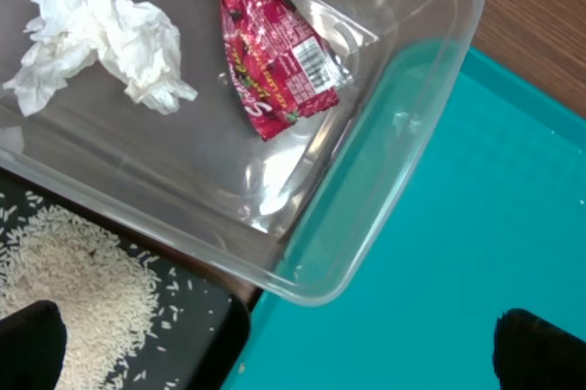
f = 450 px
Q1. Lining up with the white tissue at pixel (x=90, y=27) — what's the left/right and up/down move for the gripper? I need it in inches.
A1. Left by 4 in, up by 1 in

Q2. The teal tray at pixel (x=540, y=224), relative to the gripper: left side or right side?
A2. Right

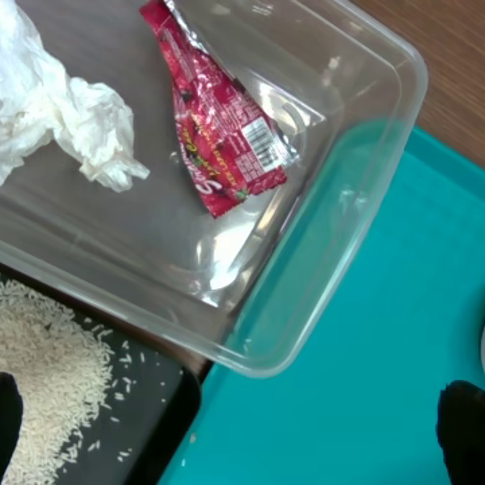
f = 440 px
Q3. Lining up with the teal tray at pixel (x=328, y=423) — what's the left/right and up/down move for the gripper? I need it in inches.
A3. Right by 3 in, down by 8 in

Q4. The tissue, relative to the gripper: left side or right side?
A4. Left

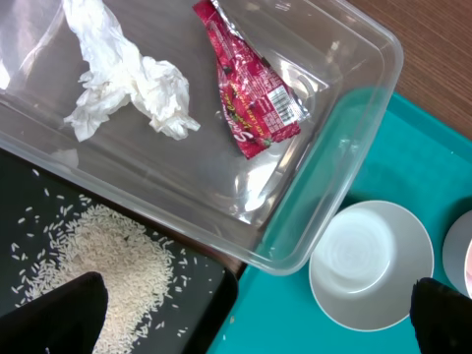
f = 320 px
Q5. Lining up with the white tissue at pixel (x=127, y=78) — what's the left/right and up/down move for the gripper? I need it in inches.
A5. Left by 4 in, up by 1 in

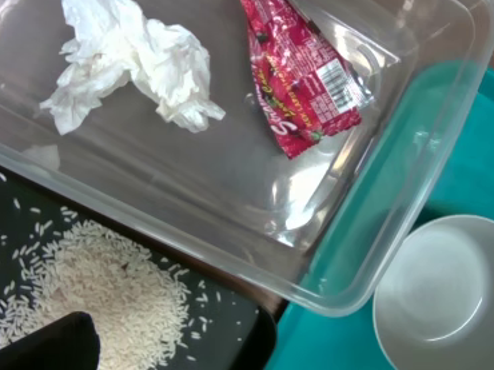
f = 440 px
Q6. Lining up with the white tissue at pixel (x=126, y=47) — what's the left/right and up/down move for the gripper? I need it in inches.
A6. Left by 4 in, up by 1 in

